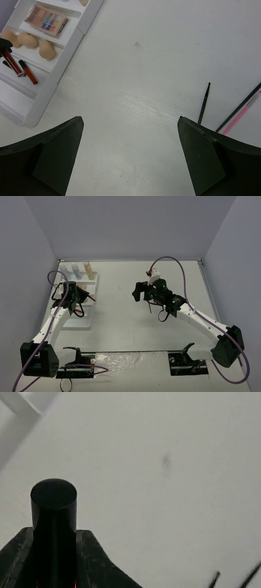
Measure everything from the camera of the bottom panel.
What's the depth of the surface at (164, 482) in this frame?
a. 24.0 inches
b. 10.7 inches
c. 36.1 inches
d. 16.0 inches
d
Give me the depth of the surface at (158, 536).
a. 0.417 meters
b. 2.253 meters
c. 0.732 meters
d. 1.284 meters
a
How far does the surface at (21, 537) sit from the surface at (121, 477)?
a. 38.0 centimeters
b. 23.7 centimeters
b
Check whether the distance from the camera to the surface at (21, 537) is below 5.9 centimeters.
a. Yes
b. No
b
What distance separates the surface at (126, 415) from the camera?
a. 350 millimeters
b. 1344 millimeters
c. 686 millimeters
a
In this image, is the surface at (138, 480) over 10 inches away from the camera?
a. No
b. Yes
b
